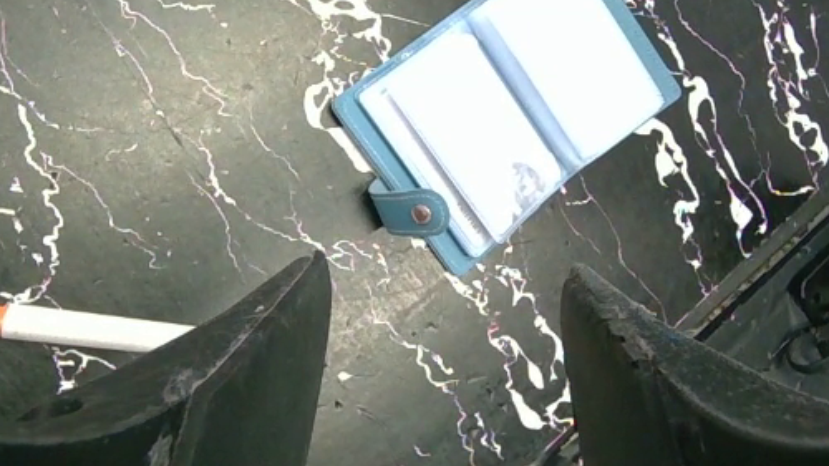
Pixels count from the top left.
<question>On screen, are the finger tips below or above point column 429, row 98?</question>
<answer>Below.</answer>
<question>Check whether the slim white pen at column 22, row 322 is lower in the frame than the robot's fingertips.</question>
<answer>Yes.</answer>
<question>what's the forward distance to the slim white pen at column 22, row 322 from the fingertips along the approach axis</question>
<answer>Approximately 5.1 cm.</answer>
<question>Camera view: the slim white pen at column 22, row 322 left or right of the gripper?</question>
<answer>Left.</answer>
